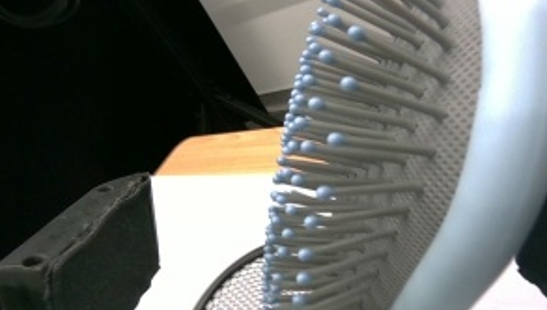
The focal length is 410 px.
1. From this vantage point, how far off is point (x=107, y=70)?
141.0 cm.
2. Okay, point (x=150, y=36) versus point (x=363, y=234): which one's closer to the camera?
Point (x=363, y=234).
3. At what distance from the camera does point (x=79, y=226) appear?
7.3 cm.
4. Along the optical axis, what's the offset from point (x=28, y=264) to point (x=159, y=51)?
137.4 cm.
